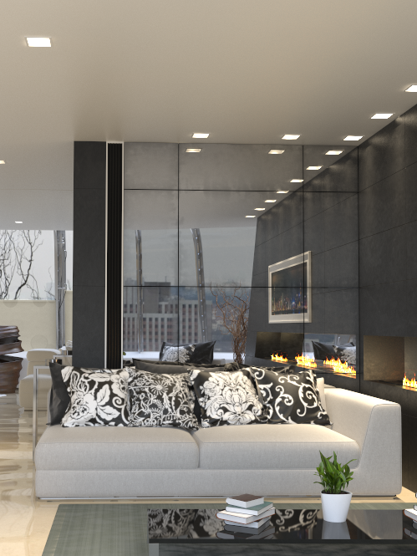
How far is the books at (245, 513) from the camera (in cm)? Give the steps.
Opposite edges: (217, 512), (274, 512)
Actual size ≈ 30.4 cm
Apparent size = 274 - 217 = 57 px
Focal length ≈ 740 px
Depth = focal length × actual size / apparent size = 740 × 30.4 / 57 = 394.7 cm
